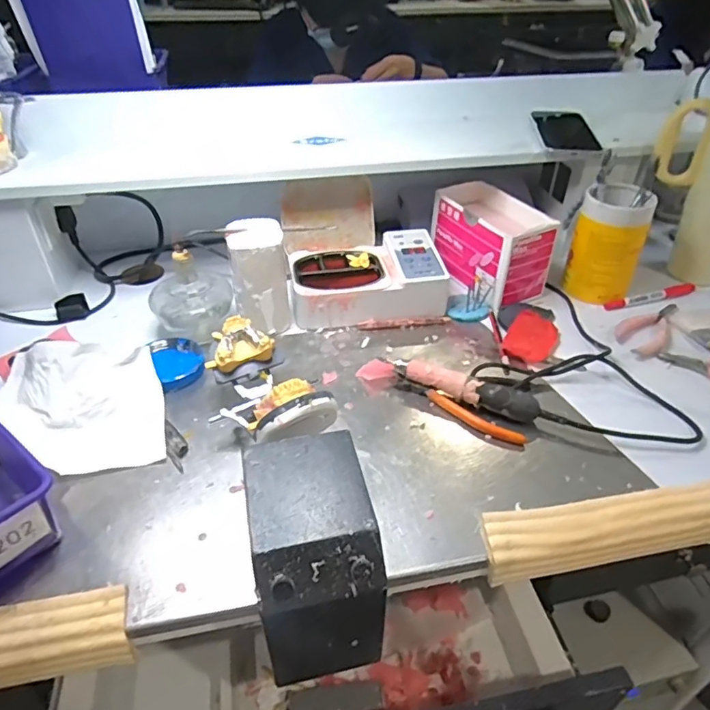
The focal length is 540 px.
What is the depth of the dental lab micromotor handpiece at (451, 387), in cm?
55.7
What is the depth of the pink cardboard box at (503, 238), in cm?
72.7
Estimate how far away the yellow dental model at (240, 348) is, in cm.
54.6
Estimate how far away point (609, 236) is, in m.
0.65
